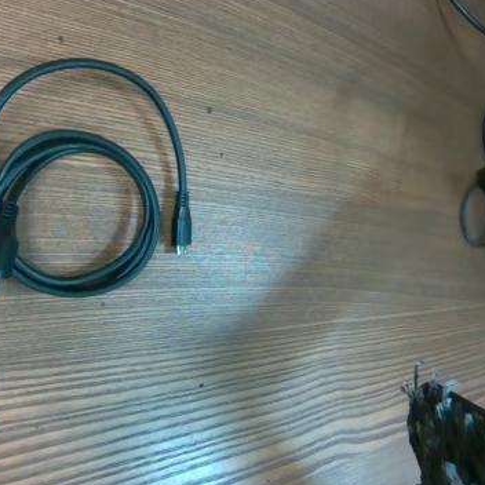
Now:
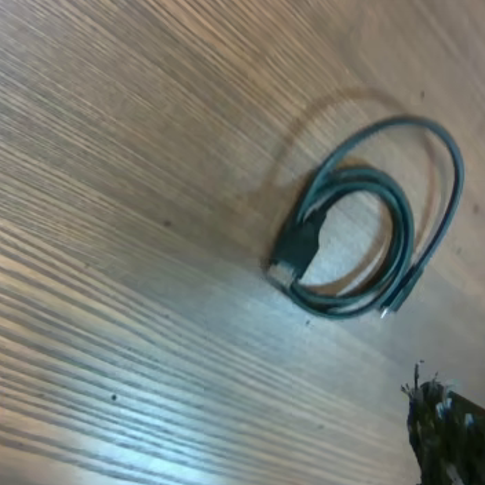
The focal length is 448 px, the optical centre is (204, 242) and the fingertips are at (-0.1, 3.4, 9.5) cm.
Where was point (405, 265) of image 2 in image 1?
[164, 197]
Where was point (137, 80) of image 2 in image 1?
out of view
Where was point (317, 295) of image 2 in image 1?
[90, 274]
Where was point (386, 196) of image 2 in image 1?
[89, 148]
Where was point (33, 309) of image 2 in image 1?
out of view
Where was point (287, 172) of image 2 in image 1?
out of view
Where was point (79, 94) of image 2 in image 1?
out of view
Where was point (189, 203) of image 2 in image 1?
out of view
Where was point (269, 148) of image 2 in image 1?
out of view
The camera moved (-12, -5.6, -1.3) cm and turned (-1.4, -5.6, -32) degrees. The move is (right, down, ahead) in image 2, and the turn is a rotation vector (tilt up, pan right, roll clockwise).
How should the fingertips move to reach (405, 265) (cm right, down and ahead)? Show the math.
Same point in image 1: (164, 197)
Lens distortion: small
Corrected for the turn = (164, 197) rotated by (1.4, 5.6, 32) degrees = (239, 184)
Shift in x = 239 - 405 = -166 px
Pixels from centre = 239 - 204 = 35 px
Depth = (focal length * move right - pixels from centre * move ahead) / shift = (448 * (-12) - 35 * (-1.3)) / (-166) = (-5376 - (-45.5)) / (-166) = -5330.5 / (-166) = 32.1 cm
Right of the camera = (x - centre x) * depth / focal length = (405 - 204) * 32.1 / 448 = 14.4 cm
Down from the camera = (y - centre y) * depth / focal length = (265 - 242) * 32.1 / 448 = 1.6 cm
From the fingertips = (right, down, depth) - fingertips = (14.4, 1.6, 32.1) - (-0.1, 3.4, 9.5) = (14.5, -1.8, 22.6) cm
Between the fingers? no
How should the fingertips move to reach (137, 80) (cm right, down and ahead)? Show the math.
Same point in image 1: out of view, so can't triangulate
Estimated depth ≈ 21.2 cm
Right of the camera = (x - centre x) * depth / focal length = (137 - 204) * 21.2 / 448 = -3.2 cm
Down from the camera = (y - centre y) * depth / focal length = (80 - 242) * 21.2 / 448 = -7.7 cm
From the fingertips = (right, down, depth) - fingertips = (-3.2, -7.7, 21.2) - (-0.1, 3.4, 9.5) = (-3.1, -11.1, 11.7) cm
Between the fingers? no
